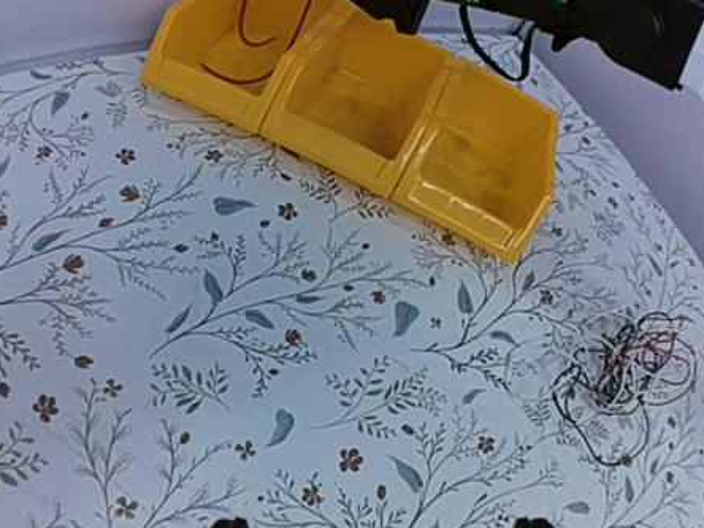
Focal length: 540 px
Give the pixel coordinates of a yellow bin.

(354, 97)

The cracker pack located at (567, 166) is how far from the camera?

not in the image

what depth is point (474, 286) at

0.450 metres

